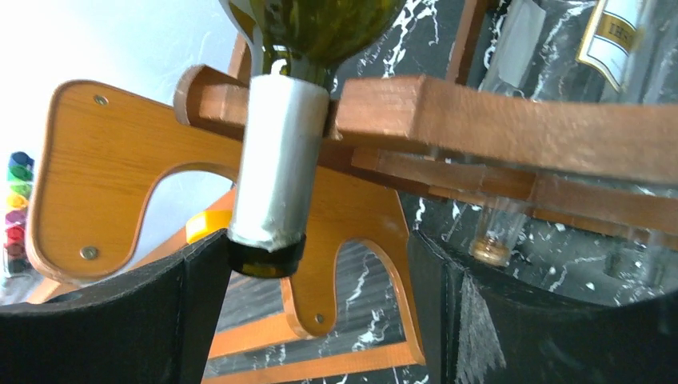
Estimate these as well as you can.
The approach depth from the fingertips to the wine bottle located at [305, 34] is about 3 cm.
